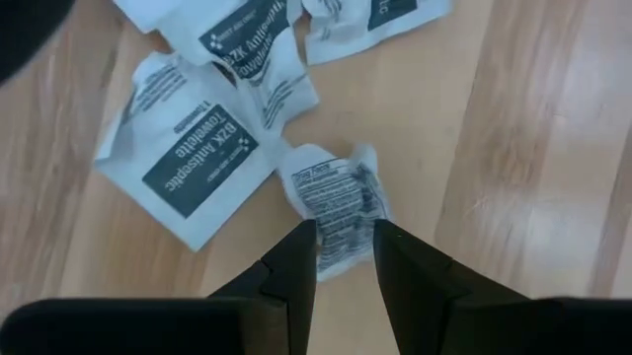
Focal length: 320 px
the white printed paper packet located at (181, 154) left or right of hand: left
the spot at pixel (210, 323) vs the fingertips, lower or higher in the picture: lower
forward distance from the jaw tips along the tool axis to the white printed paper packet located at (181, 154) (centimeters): 0.7
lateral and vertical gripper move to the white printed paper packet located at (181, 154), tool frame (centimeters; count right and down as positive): [-5.6, -2.7]
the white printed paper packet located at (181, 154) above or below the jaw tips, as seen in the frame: above
